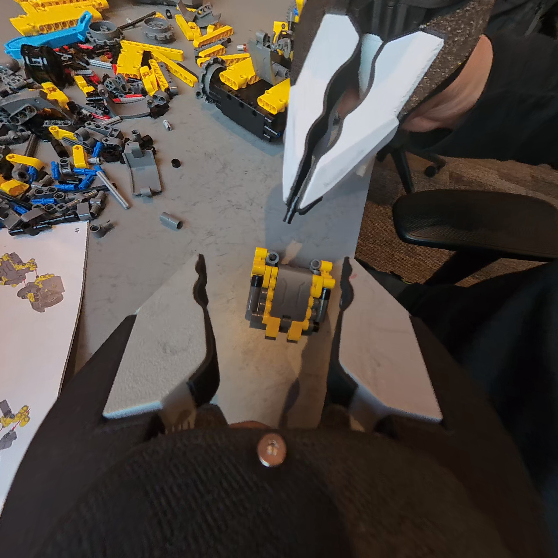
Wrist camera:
**Question:** which of the spot at pixel 201,147 and the spot at pixel 205,308 does the camera see from farther away
Use a full sentence.
**Answer:** Of the pair the spot at pixel 201,147 and the spot at pixel 205,308, the one farther out is the spot at pixel 201,147.

**Question:** which of the spot at pixel 338,276 and the spot at pixel 326,277 does the camera see from farther away
Use a full sentence.
**Answer:** Of the pair the spot at pixel 338,276 and the spot at pixel 326,277, the one farther out is the spot at pixel 338,276.

**Question:** which of the spot at pixel 27,63 and the spot at pixel 449,516 does the camera see from farther away
Use a full sentence.
**Answer:** Of the pair the spot at pixel 27,63 and the spot at pixel 449,516, the one farther out is the spot at pixel 27,63.

**Question:** Estimate the distance between the camera and the spot at pixel 260,208. Use a full sentence.
**Answer:** Looking through the camera, the spot at pixel 260,208 is about 8.7 inches away.

**Question:** Give an estimate of the distance between the spot at pixel 449,516 and the spot at pixel 338,276. Use a full sentence.
**Answer:** The spot at pixel 449,516 and the spot at pixel 338,276 are 6.6 inches apart.

